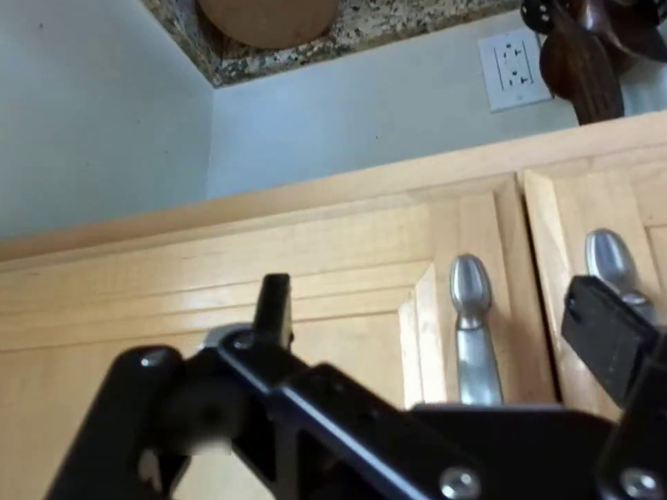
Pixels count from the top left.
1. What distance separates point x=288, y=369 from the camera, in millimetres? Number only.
99
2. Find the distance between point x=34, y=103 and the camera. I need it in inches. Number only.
17.7
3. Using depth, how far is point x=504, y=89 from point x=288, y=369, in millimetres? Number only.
597
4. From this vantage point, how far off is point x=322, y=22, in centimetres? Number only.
68.5
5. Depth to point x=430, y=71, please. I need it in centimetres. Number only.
65.9
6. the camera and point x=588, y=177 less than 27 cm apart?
yes
